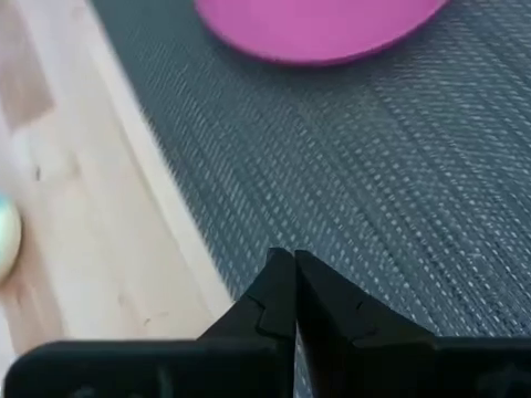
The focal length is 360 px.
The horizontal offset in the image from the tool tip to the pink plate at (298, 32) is 1.7 cm to the right.
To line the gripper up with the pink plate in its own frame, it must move 7.9 cm up.
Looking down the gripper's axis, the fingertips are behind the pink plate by 19.0 cm.
